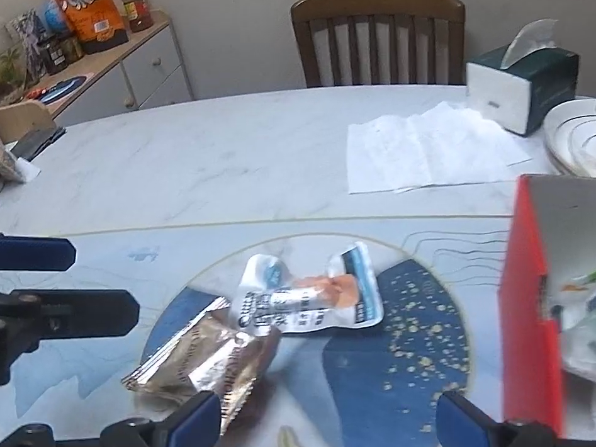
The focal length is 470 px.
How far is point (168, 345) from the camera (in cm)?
32.3
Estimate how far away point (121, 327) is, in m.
0.177
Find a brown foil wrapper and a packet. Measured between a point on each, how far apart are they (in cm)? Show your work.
Brown foil wrapper: at (209, 356), depth ≈ 28.5 cm
Packet: at (345, 299), depth ≈ 34.6 cm
Difference in the image plane ≈ 9.4 cm
Depth difference = 34.6 - 28.5 = 6.1 cm
Total distance = sqrt(difference in the image plane^2 + depth difference^2) = sqrt(9.4^2 + 6.1^2) = 11.2 cm
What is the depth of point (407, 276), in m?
0.368
